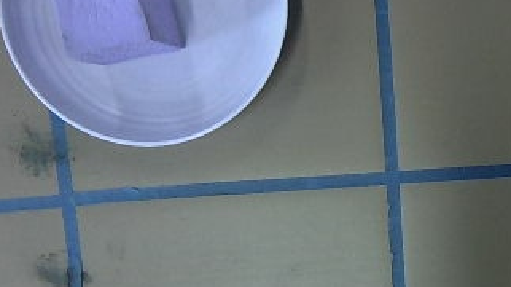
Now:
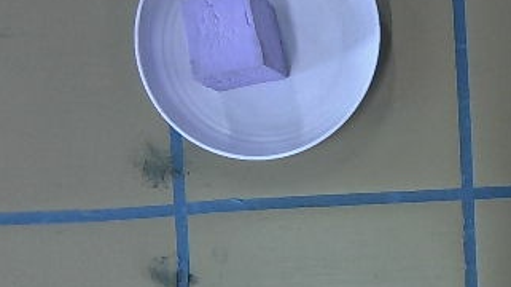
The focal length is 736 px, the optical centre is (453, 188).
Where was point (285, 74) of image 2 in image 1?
[180, 45]
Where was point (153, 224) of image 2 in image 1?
[37, 217]
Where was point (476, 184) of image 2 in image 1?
[401, 167]
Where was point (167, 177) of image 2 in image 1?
[50, 164]
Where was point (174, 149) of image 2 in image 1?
[55, 132]
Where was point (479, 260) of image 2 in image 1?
[407, 250]
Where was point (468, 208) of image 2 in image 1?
[393, 193]
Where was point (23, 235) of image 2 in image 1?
out of view
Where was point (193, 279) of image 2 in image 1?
[87, 278]
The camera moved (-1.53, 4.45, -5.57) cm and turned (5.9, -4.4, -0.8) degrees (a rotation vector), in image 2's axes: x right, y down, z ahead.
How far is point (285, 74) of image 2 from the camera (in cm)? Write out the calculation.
In image 1: (180, 45)
Lens distortion: small
With the camera's turn undone = (180, 45) rotated by (-5.9, 4.4, 0.8) degrees = (247, 122)
Disparity in y = 122 − 74 = 48 px
Pixels from centre = 122 − 188 = -66 px
Depth = (focal length × move down − pixels from centre × move ahead) / disparity = (736 × 4.45 − (-66) × (-5.57)) / 48 = (3275.2 − 367.62) / 48 = 2907.58 / 48 = 60.6 cm
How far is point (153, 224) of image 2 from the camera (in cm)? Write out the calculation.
In image 1: (37, 217)
Lens distortion: small
With the camera's turn undone = (37, 217) rotated by (-5.9, 4.4, 0.8) degrees = (105, 286)
Disparity in y = 286 − 224 = 62 px
Pixels from centre = 286 − 188 = 98 px
Depth = (focal length × move down − pixels from centre × move ahead) / disparity = (736 × 4.45 − 98 × (-5.57)) / 62 = (3275.2 − (-545.86)) / 62 = 3821.06 / 62 = 61.6 cm
